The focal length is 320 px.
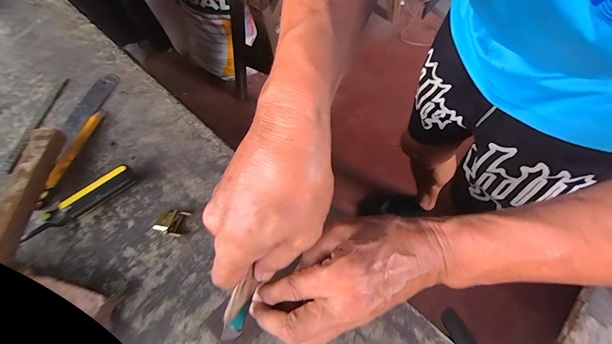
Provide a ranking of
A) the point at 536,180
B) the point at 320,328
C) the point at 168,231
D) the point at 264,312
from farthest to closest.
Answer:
the point at 536,180, the point at 168,231, the point at 264,312, the point at 320,328

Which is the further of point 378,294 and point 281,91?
point 378,294

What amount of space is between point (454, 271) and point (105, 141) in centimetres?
37.0

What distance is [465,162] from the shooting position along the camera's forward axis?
54.1cm

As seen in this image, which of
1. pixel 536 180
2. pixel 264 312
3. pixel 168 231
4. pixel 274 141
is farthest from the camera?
pixel 536 180

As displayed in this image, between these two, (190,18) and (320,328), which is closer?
(320,328)

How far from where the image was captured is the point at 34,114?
38.0 centimetres

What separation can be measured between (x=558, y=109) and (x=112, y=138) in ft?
1.713

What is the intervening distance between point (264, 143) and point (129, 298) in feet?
0.673

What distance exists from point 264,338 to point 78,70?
1.325ft

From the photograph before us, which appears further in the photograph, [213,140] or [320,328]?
[213,140]

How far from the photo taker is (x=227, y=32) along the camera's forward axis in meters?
1.288

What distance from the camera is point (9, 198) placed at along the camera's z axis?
28.6cm

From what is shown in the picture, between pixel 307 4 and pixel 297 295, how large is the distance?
0.186 meters

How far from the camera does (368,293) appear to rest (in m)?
0.205

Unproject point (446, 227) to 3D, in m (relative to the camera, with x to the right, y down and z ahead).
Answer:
(0.099, 0.039, 0.225)

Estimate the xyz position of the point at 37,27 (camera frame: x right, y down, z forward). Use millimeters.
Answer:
(-385, -208, 457)

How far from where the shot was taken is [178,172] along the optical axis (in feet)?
1.090

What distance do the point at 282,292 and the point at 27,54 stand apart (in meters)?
0.484

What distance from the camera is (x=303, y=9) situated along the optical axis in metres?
0.181

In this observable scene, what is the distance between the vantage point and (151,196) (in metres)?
0.320

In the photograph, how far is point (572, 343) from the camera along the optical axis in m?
0.257

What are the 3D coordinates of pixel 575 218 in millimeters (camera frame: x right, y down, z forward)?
(161, 28, 190)
